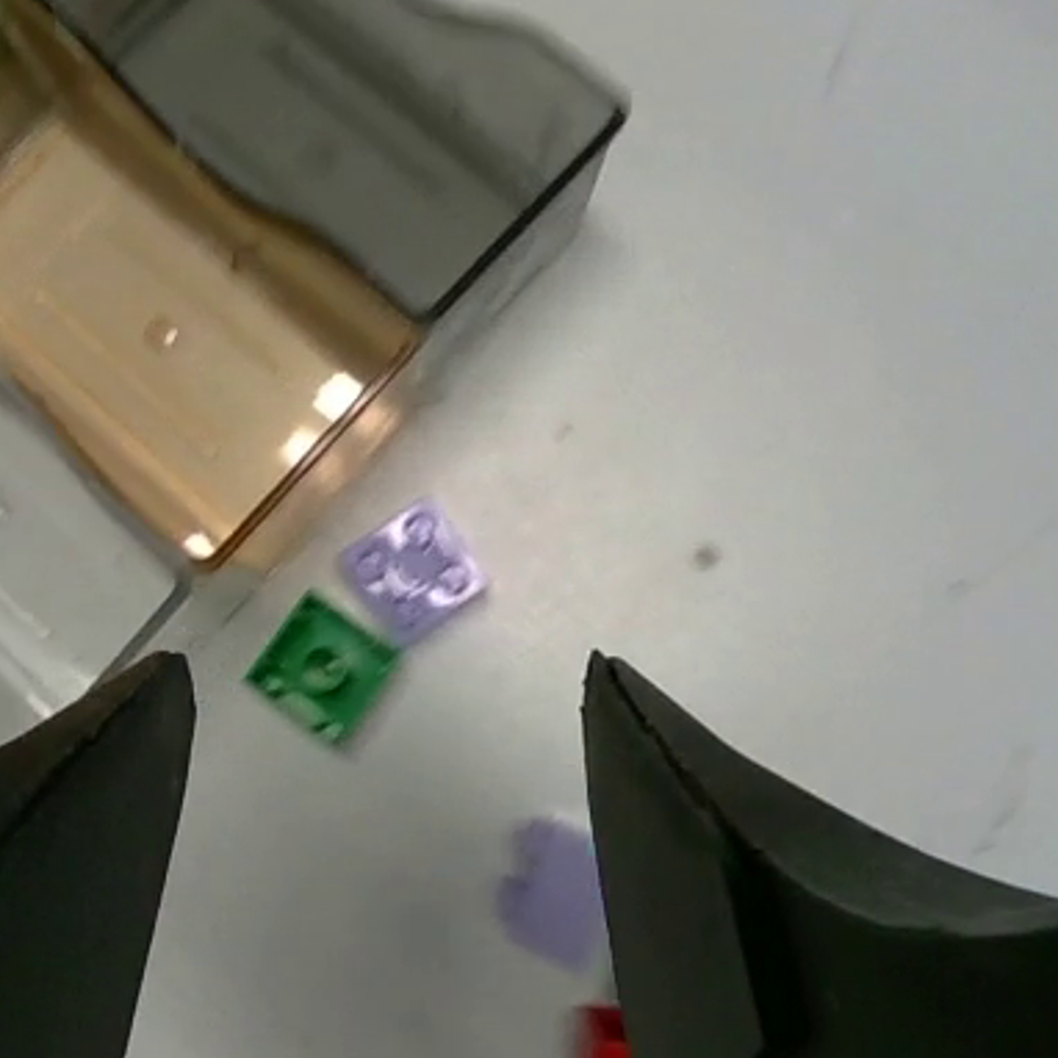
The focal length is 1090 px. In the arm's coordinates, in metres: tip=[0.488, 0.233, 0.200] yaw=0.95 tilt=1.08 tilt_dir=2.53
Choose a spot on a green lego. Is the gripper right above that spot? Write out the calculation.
Green lego: at (325, 668)
Spot straight below the gripper: (420, 729)
Gap right in the image ~ -0.026 m
Gap up in the image ~ 0.016 m
Image right, in the arm's axes = (cos(yaw), sin(yaw)) = (cos(0.95), sin(0.95)) = (0.582, 0.813)
Image up, in the arm's axes = (-sin(yaw), cos(yaw)) = (-0.813, 0.582)
Move = gap right * image right + gap up * image up = -0.026 * (0.582, 0.813) + 0.016 * (-0.813, 0.582) = (-0.028, -0.012) m
Target = tip + move = (0.488, 0.233) + (-0.028, -0.012) = (0.460, 0.221) m
Distance to move = sqrt((-0.028)**2 + (-0.012)**2) = 0.030 m
Lined up (within 0.02 m)? 0.030 >= 0.02, so no
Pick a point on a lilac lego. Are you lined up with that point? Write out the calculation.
Lilac lego: at (416, 574)
Spot straight below the gripper: (420, 729)
Gap right in the image ~ -0.001 m
Gap up in the image ~ 0.042 m
Image right, in the arm's axes = (cos(yaw), sin(yaw)) = (cos(0.95), sin(0.95)) = (0.582, 0.813)
Image up, in the arm's axes = (-sin(yaw), cos(yaw)) = (-0.813, 0.582)
Move = gap right * image right + gap up * image up = -0.001 * (0.582, 0.813) + 0.042 * (-0.813, 0.582) = (-0.035, 0.024) m
Target = tip + move = (0.488, 0.233) + (-0.035, 0.024) = (0.453, 0.257) m
Distance to move = sqrt((-0.035)**2 + 0.024**2) = 0.042 m
Lined up (within 0.02 m)? 0.042 >= 0.02, so no
